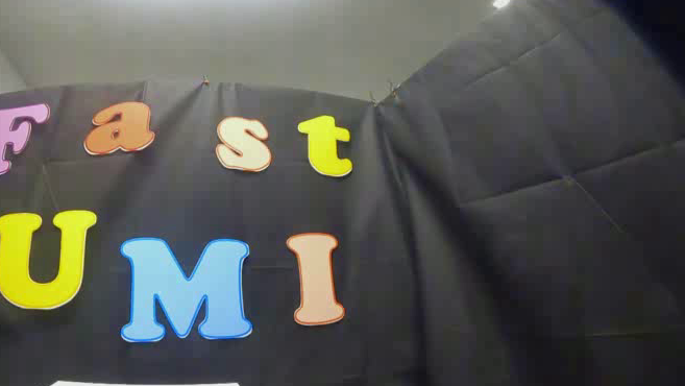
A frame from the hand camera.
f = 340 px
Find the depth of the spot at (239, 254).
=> 84.1cm
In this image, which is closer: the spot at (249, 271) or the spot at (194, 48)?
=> the spot at (249, 271)
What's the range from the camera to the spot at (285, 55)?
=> 206.2cm
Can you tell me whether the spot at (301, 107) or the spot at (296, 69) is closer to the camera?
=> the spot at (301, 107)
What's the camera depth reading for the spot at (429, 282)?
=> 84.9cm
